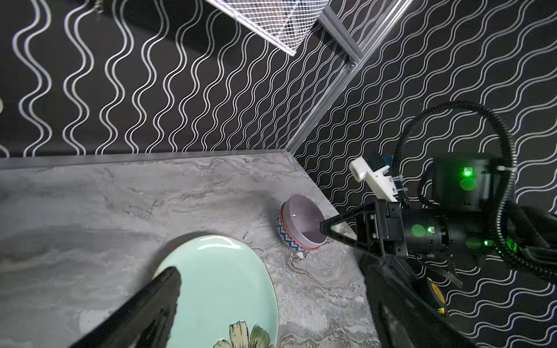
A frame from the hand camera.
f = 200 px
the mint-green floral plate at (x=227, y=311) alignment move from the tool axis (centimeters; count right and down as positive)	(-6.9, 22.4)
forward distance from the fingertips along the gripper's pointing direction to the mint-green floral plate (centimeters)	10.7
